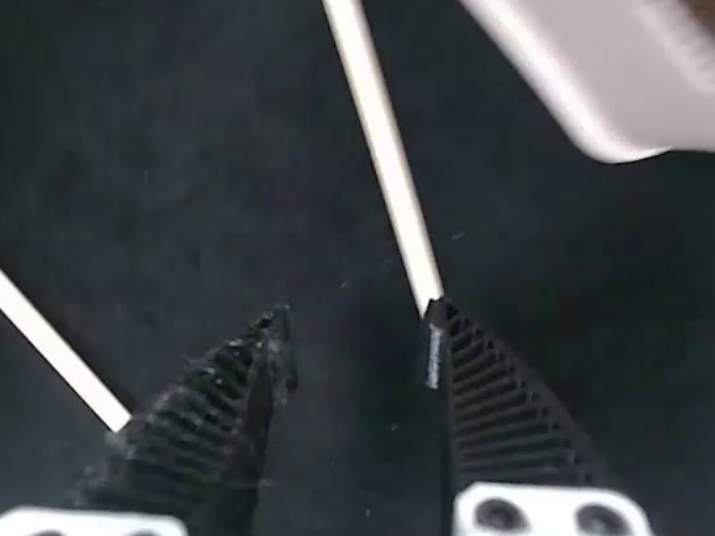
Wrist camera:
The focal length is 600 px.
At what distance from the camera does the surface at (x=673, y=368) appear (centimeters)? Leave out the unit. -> 18.7
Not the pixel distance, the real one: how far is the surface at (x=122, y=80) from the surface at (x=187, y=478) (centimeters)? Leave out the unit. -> 10.1
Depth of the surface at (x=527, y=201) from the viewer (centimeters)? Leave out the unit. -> 16.8
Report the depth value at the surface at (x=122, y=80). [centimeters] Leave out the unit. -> 14.4
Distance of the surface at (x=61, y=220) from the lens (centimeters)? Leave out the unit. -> 14.9
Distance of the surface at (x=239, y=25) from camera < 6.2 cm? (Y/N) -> N
